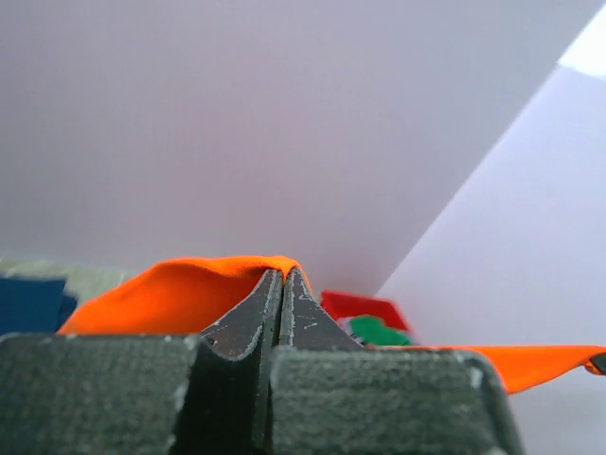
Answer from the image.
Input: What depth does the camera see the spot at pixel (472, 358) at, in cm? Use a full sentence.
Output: Seen from the camera, the spot at pixel (472, 358) lies at a depth of 3 cm.
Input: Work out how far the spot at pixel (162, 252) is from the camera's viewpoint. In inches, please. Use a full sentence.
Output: From where the picture was taken, the spot at pixel (162, 252) is about 34 in away.
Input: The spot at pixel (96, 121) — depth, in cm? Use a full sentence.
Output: The range from the camera to the spot at pixel (96, 121) is 65 cm.
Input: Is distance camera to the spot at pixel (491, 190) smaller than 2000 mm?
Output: yes
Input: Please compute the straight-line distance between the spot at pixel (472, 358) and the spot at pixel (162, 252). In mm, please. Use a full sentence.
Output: distance from the spot at pixel (472, 358) to the spot at pixel (162, 252) is roughly 908 mm
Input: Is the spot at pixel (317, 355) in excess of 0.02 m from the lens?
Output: yes
